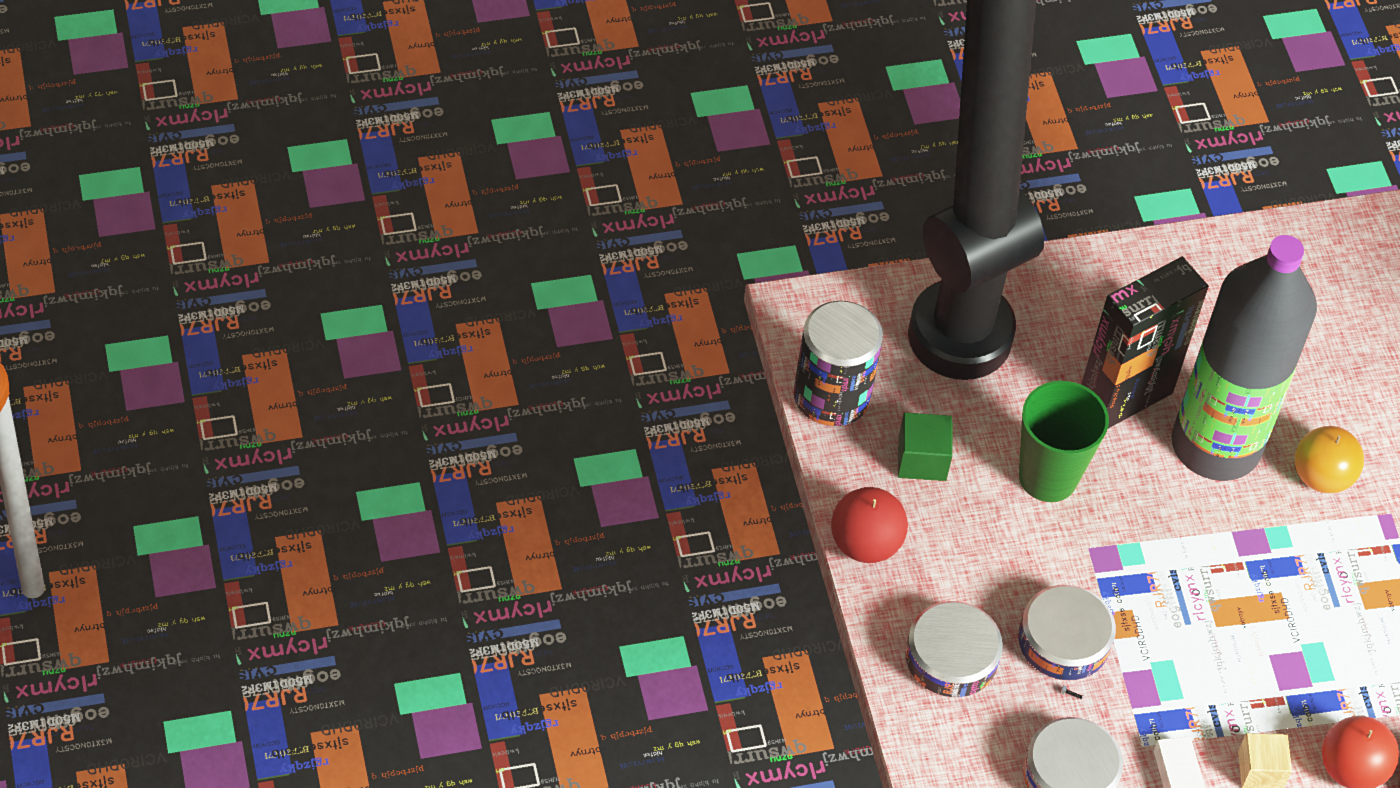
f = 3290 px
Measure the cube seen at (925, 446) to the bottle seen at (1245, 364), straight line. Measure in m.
0.31 m

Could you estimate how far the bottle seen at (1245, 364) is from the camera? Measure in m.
2.96 m

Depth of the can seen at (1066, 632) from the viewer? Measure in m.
2.97 m

